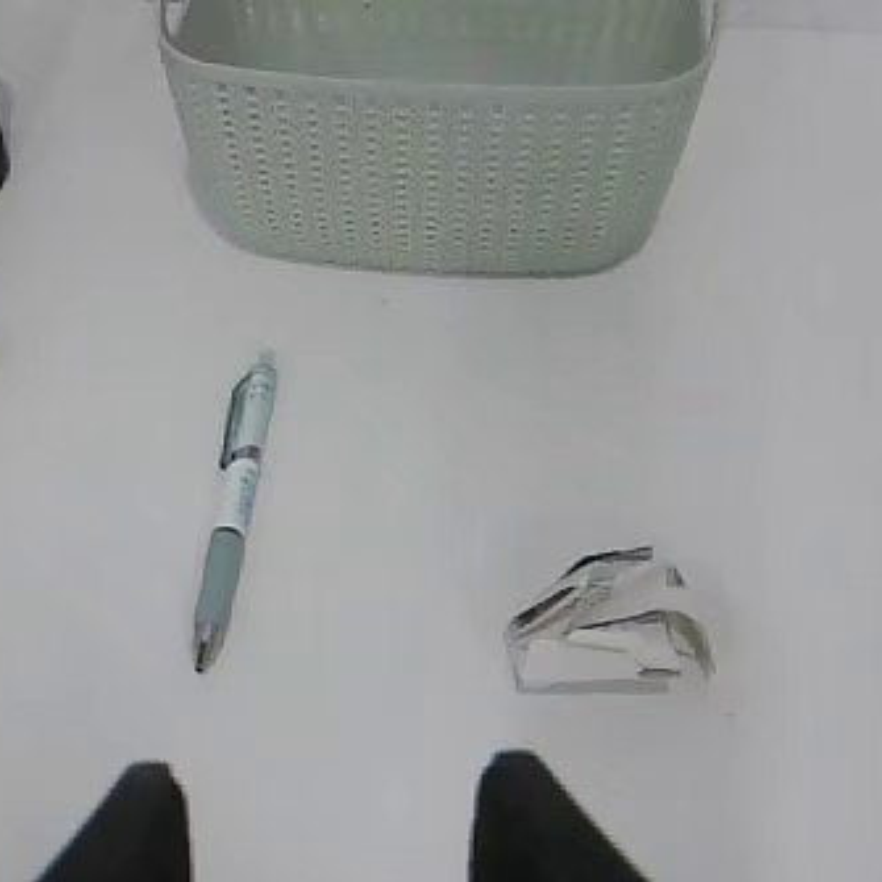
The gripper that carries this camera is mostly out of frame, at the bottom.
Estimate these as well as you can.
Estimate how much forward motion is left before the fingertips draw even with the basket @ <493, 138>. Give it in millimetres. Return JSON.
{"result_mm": 385}
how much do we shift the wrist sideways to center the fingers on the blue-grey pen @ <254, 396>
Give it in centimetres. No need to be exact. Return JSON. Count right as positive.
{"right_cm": -2}
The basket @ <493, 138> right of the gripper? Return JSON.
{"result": true}
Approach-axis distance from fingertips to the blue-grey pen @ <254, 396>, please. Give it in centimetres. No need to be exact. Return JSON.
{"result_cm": 36}
